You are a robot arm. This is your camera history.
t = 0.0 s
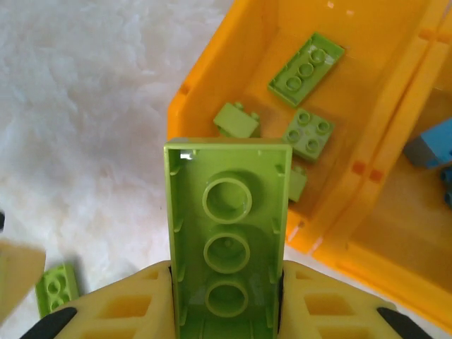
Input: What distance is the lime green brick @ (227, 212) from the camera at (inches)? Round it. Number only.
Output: 3
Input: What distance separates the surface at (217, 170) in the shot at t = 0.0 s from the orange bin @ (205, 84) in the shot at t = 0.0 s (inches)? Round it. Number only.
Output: 5
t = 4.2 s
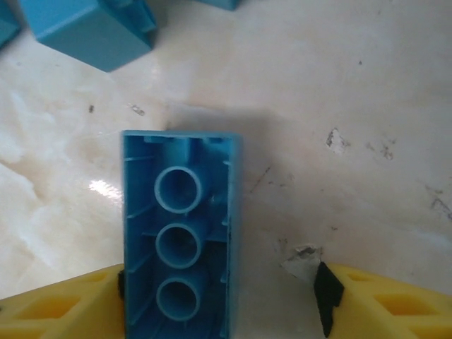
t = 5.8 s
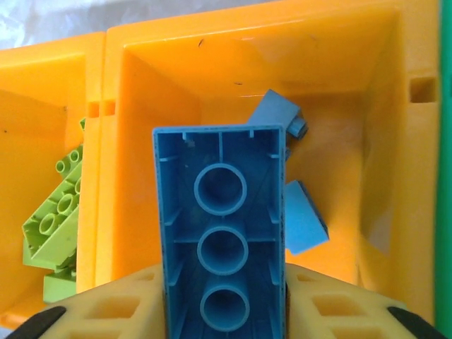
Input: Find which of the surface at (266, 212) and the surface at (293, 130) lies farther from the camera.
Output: surface at (293, 130)
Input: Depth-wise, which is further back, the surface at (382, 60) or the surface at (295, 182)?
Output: surface at (295, 182)
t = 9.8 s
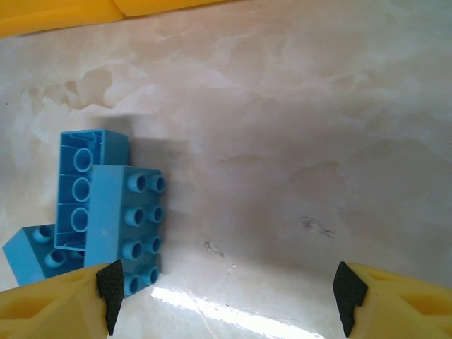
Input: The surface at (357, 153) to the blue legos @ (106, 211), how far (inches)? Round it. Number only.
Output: 5
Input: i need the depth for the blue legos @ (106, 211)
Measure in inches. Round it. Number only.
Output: 5
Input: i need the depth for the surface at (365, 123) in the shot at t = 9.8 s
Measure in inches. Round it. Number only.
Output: 5
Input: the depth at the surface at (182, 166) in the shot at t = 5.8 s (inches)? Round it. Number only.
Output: 3
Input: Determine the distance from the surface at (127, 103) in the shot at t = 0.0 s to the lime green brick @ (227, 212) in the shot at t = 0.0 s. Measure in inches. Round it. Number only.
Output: 9
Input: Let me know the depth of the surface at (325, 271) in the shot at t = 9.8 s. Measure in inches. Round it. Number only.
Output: 5
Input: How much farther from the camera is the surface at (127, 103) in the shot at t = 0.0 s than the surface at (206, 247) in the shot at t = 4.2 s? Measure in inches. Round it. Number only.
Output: 7
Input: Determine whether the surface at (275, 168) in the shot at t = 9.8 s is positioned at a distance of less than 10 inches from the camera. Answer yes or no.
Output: yes
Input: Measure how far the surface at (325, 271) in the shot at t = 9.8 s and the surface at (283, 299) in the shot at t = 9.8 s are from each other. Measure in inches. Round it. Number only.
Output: 1
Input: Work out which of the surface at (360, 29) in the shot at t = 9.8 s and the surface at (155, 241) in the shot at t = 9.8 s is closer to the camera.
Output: surface at (360, 29) in the shot at t = 9.8 s
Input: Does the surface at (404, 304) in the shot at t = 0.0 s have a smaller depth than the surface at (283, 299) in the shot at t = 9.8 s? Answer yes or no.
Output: no
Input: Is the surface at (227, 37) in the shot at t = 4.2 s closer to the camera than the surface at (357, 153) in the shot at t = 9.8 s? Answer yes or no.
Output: yes
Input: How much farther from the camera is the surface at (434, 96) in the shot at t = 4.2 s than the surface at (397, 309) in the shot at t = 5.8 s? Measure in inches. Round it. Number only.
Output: 1
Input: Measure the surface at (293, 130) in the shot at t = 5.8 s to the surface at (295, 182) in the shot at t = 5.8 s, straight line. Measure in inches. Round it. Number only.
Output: 1
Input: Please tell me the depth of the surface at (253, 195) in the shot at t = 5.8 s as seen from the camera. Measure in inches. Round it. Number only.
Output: 3
